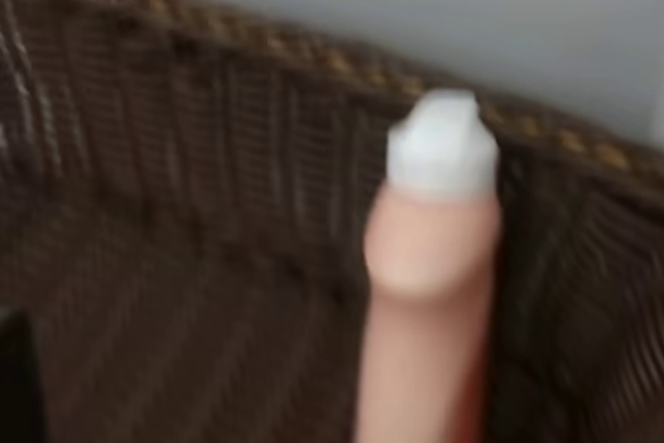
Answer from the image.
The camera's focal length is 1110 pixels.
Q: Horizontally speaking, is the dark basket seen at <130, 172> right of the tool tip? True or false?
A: False.
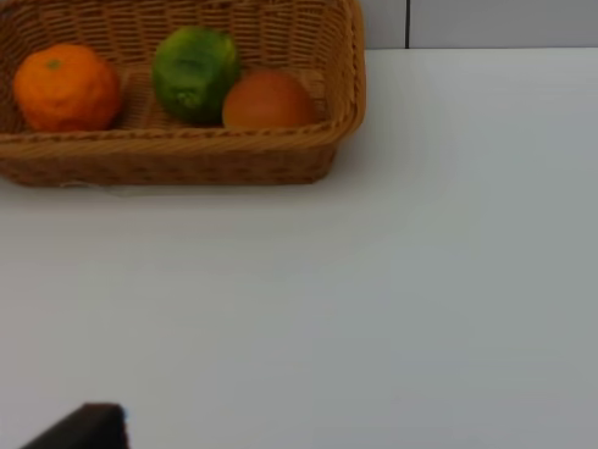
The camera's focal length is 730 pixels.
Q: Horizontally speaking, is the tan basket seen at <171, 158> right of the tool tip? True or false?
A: False.
